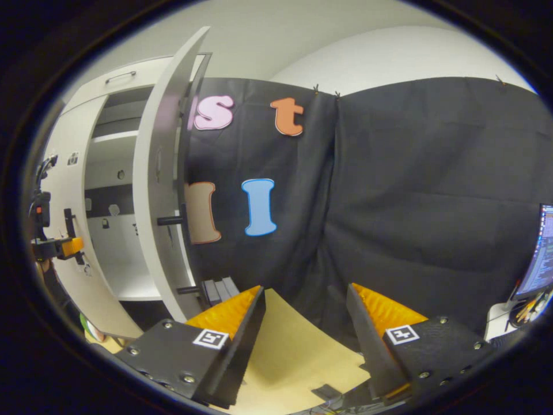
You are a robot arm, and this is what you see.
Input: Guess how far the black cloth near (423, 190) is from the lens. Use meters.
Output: Estimated at 0.563 meters.
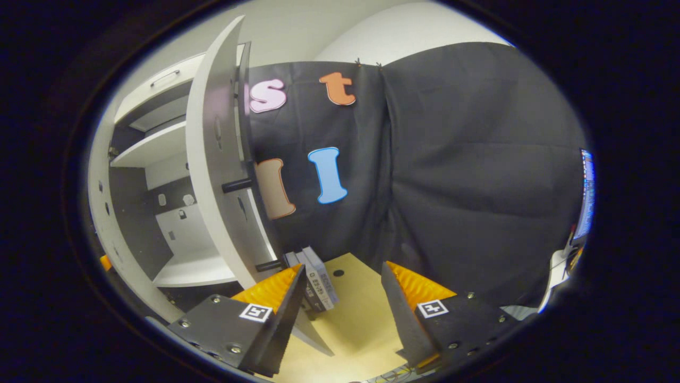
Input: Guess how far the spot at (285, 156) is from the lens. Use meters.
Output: Estimated at 0.807 meters.
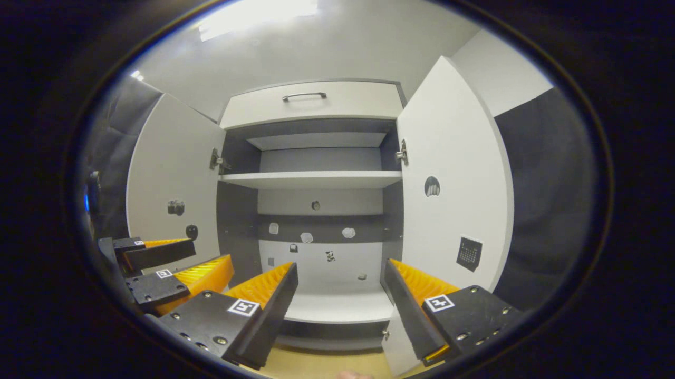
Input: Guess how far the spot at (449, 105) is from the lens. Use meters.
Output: Estimated at 0.186 meters.
